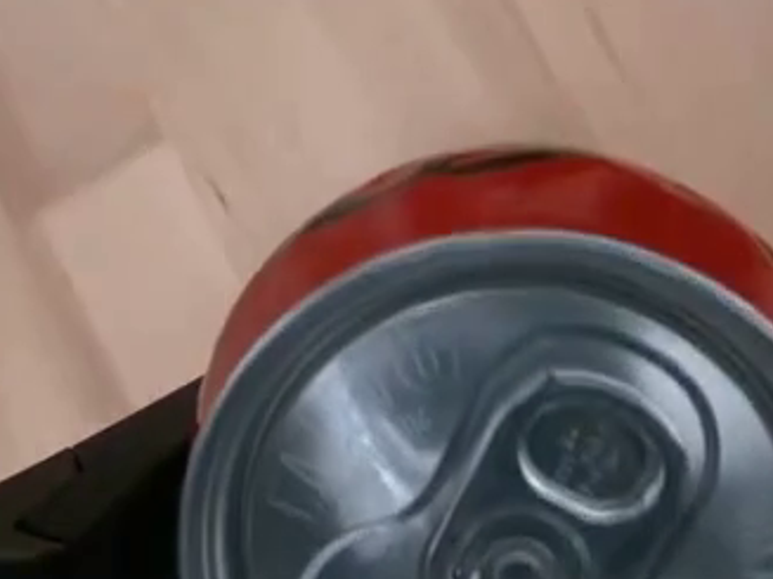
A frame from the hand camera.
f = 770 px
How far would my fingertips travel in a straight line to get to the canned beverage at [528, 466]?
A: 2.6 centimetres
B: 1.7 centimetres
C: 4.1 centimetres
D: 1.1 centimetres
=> C
